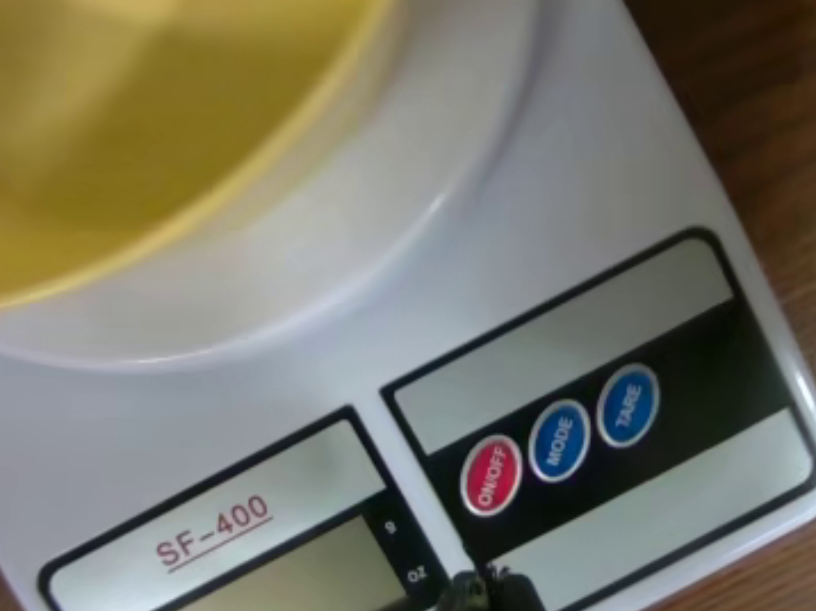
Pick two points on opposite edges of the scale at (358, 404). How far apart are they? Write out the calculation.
Physical size ≈ 15.1 cm
Opposite edges: (1, 565), (716, 180)
Apparent size = √((716 - 1)² + (565 - 180)²) = 812 px
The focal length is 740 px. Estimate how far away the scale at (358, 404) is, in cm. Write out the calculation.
Depth = focal length × physical size / apparent size = 740 × 15.1 / 812 = 13.8 cm
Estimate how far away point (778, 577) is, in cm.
15.7
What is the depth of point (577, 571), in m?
0.141
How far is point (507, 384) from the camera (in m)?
0.137
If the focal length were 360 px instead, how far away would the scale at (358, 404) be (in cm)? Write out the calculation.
Depth = focal length × physical size / apparent size = 360 × 15.1 / 812 = 6.7 cm
